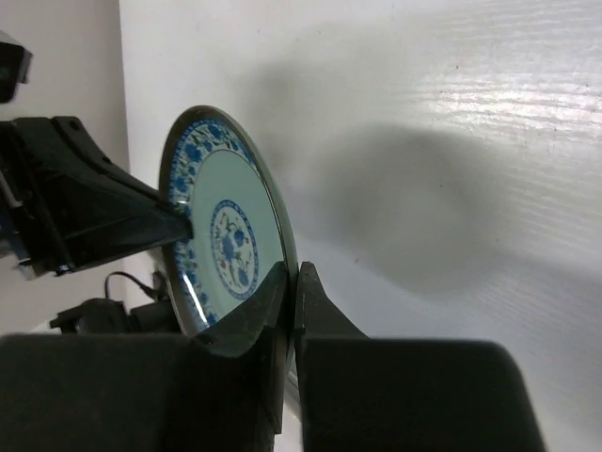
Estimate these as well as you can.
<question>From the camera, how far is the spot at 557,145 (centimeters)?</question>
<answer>The depth is 15.8 centimeters.</answer>
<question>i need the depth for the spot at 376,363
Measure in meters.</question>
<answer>0.032 meters from the camera.</answer>
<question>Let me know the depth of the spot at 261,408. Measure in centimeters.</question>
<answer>Close to 6.4 centimeters.</answer>
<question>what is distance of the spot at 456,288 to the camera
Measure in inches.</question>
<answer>The camera is 8.0 inches from the spot at 456,288.</answer>
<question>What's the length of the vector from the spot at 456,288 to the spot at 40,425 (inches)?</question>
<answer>approx 8.0 inches</answer>
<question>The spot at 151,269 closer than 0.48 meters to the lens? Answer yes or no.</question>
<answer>No.</answer>
